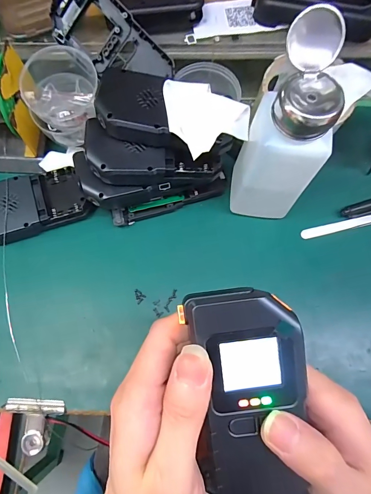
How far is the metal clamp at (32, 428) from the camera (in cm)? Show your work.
Edges: (5, 409), (65, 409)
True size ≈ 5.2 cm
Size in pixels = 65 - 5 = 60 px
Focal length ≈ 330 px
Distance = focal length · true size / size in pixels = 330 · 5.2 / 60 = 28.6 cm
